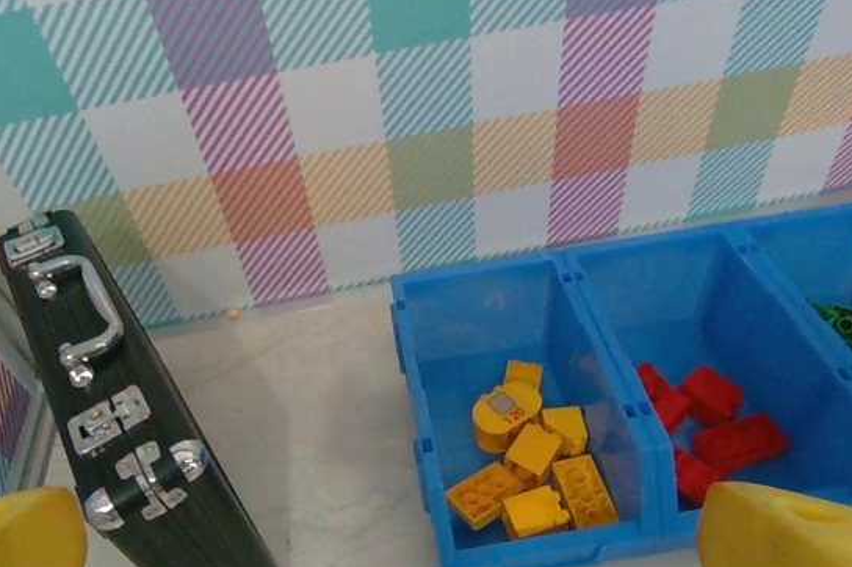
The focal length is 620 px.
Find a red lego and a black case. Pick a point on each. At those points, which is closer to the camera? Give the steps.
Red lego: at (743, 442), depth ≈ 48.9 cm
Black case: at (154, 492), depth ≈ 31.1 cm
Comparison: 31.1 < 48.9
Closer to the camera: black case
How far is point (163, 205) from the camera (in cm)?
61.1
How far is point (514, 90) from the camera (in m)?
0.59
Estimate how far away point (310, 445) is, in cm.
56.1
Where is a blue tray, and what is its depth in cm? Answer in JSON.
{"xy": [686, 299], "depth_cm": 58.7}
